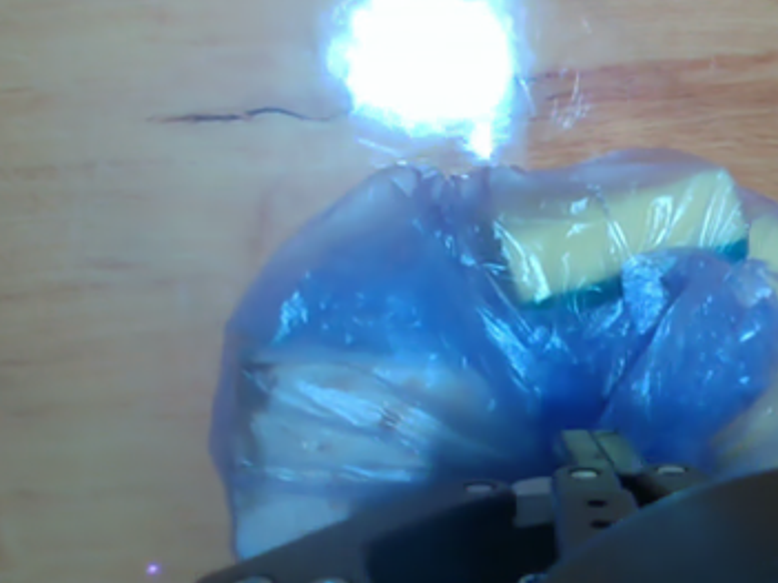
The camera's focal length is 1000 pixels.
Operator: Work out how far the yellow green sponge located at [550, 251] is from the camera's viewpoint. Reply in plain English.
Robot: The yellow green sponge located at [550, 251] is at a depth of 29.9 cm.
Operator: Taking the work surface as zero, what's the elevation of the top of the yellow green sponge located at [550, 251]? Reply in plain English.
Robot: The top of the yellow green sponge located at [550, 251] is 11.1 cm above the work surface.
